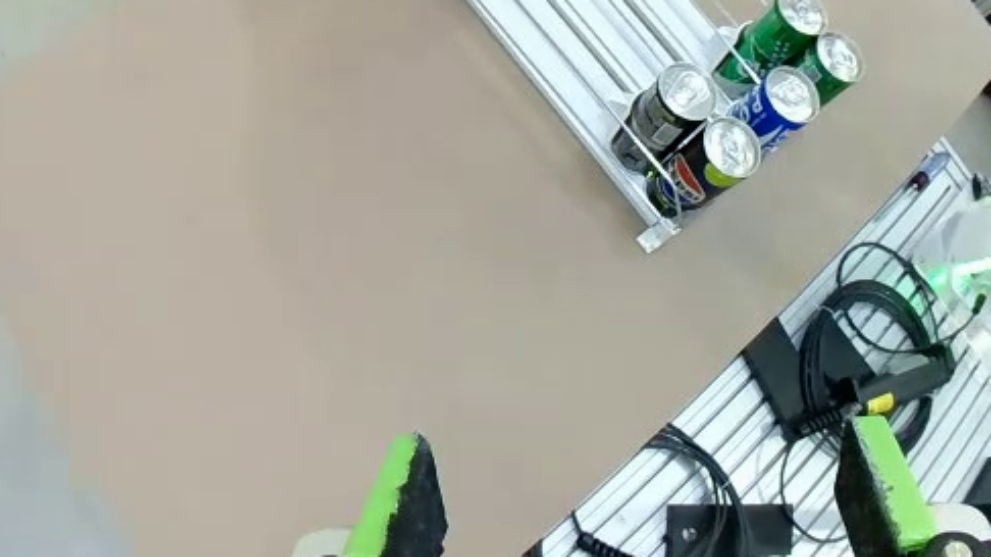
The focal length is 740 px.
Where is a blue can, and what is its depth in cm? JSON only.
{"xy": [779, 105], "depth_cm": 57.6}
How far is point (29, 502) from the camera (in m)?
1.066
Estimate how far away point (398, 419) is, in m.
0.543
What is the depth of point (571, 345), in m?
0.607
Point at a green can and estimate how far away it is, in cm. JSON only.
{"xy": [832, 64], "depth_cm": 61.0}
